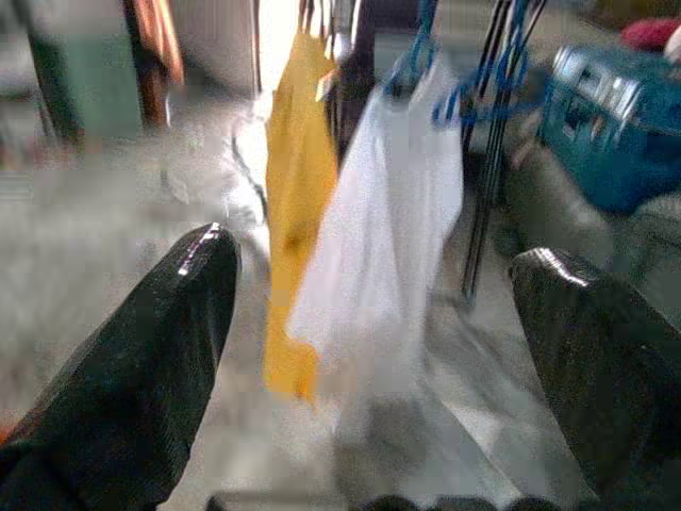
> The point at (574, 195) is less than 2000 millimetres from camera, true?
Yes
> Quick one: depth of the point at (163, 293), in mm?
70 millimetres
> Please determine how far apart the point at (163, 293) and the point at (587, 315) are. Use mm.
73 millimetres
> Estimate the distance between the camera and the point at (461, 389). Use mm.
1042 millimetres
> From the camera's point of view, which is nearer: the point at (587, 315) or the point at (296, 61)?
The point at (587, 315)
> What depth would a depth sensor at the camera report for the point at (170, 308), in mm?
68 millimetres
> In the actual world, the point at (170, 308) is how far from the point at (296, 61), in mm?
653 millimetres
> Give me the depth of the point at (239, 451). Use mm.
873 millimetres
